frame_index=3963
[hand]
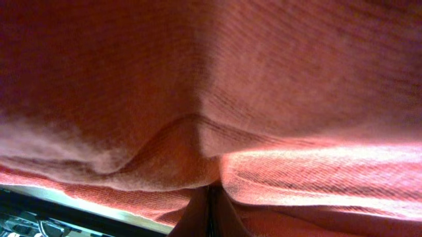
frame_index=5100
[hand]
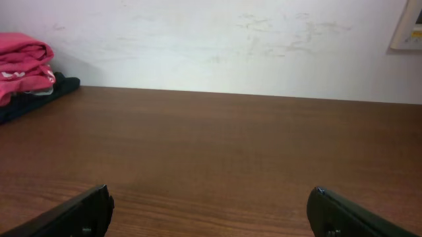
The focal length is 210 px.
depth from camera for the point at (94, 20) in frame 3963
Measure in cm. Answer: 4.9 cm from the camera.
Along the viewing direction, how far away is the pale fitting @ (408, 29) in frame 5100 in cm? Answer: Approximately 48.3 cm.
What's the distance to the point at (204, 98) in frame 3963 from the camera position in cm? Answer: Roughly 6.5 cm.
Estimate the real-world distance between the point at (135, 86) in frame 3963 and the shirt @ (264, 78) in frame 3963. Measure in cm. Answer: I get 3.7 cm.
